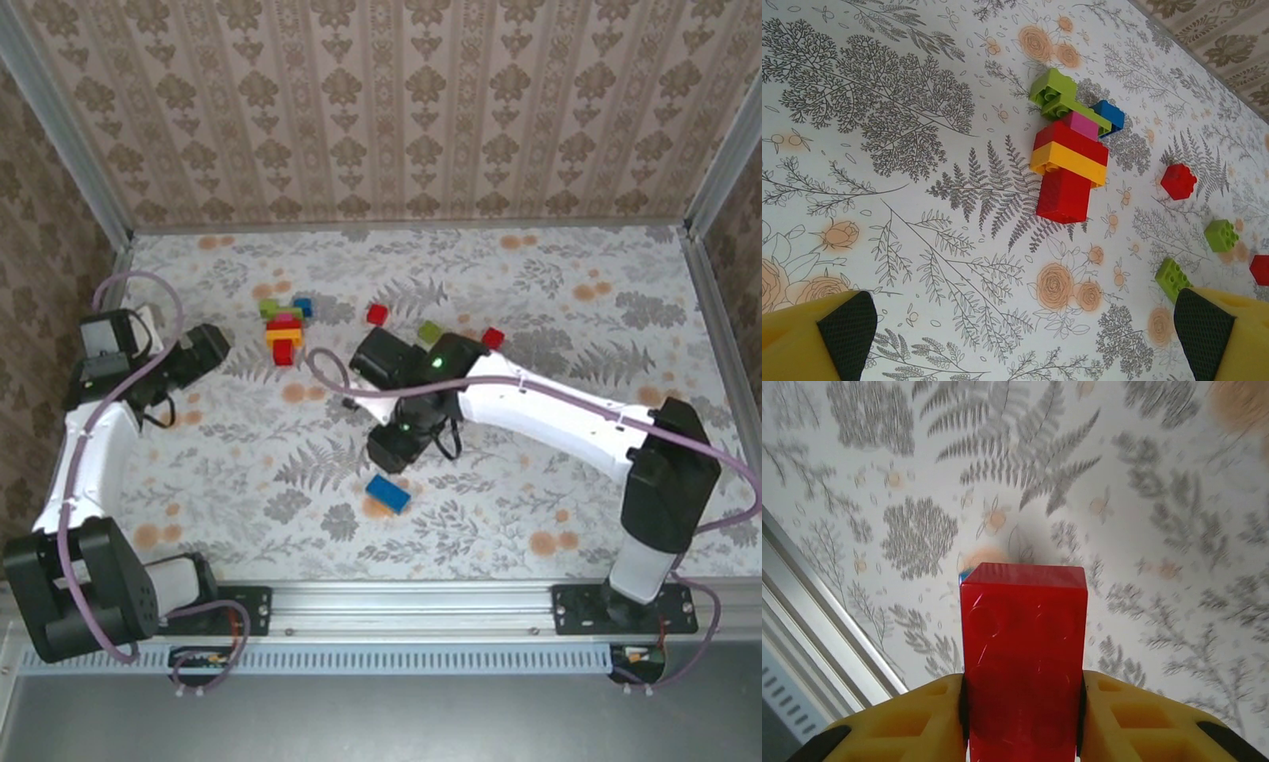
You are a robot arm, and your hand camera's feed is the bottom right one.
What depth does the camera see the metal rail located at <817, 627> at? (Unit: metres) 0.258 m.
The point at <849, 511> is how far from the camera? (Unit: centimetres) 23.2 cm.
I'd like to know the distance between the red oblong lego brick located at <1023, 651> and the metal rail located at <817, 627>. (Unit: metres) 0.248 m.
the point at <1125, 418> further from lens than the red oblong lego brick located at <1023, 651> Yes.
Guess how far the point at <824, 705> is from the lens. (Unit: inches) 10.8 in.
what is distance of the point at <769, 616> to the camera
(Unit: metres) 0.264 m.
